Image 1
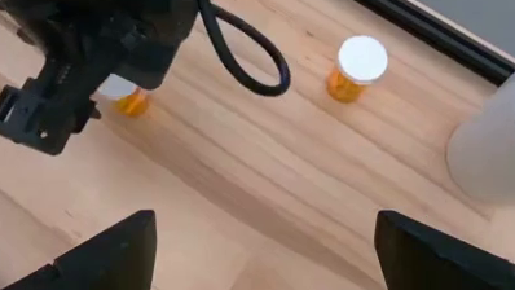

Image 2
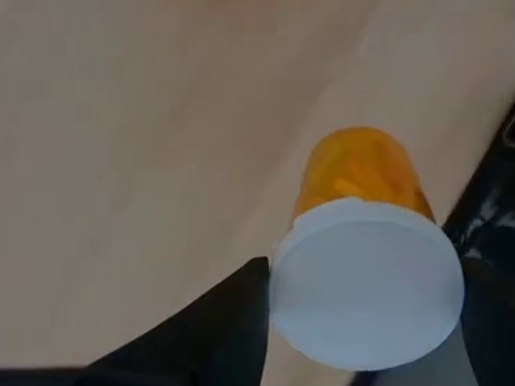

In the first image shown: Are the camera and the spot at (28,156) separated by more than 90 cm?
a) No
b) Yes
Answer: a)
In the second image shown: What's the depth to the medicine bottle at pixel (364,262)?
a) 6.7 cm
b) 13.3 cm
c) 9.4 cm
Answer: c)
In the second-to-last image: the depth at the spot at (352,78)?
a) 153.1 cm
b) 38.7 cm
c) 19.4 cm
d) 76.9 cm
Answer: b)
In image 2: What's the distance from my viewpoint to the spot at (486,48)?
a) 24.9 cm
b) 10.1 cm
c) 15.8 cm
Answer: a)
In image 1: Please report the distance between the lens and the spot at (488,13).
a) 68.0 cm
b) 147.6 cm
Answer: b)
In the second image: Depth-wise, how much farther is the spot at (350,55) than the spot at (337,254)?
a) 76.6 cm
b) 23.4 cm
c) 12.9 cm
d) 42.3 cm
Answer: c)
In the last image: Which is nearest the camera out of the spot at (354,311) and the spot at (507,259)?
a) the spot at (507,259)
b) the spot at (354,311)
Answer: b)
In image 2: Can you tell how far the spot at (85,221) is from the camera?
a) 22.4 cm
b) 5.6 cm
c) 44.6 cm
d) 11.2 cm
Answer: a)
